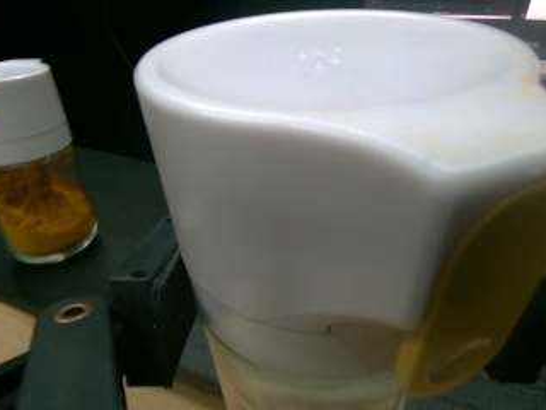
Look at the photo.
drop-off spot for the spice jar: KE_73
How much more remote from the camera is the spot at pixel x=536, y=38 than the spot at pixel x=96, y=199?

120.2 cm

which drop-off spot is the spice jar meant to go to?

the spice jar is meant to go to KE_73.

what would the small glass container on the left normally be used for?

it's normally used for storing a ground spice or a similar powder.

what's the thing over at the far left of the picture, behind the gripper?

a glass jar of orange-yellow powder

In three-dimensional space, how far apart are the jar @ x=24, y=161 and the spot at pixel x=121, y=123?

132.4 cm

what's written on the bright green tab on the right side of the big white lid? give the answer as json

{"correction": "the tab on the right of the big white lid is yellow, not bright green", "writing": "none that can be seen"}

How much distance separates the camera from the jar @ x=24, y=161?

22.3 cm

